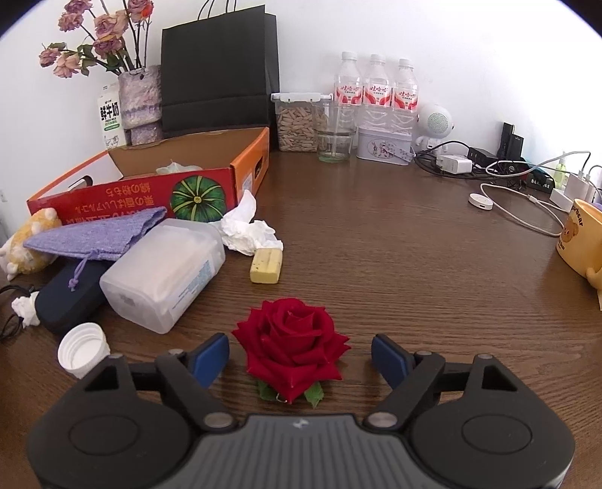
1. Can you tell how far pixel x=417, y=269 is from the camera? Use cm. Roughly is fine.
23
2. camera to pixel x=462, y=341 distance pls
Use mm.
166
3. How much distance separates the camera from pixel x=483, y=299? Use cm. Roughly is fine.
20
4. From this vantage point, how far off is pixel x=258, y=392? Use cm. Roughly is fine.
14
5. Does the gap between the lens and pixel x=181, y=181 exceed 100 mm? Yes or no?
yes
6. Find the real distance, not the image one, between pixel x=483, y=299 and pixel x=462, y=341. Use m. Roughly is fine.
0.06
